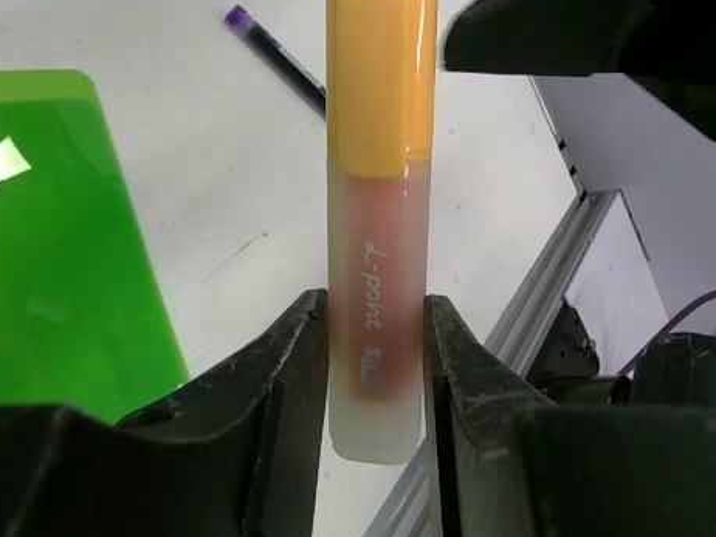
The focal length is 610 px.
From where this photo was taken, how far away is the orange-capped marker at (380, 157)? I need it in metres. 0.13
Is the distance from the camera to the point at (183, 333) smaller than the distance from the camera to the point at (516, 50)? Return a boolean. False
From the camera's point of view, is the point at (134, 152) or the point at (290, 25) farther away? point at (290, 25)
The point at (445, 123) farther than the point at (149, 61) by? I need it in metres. 0.16
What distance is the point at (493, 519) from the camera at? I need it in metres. 0.05
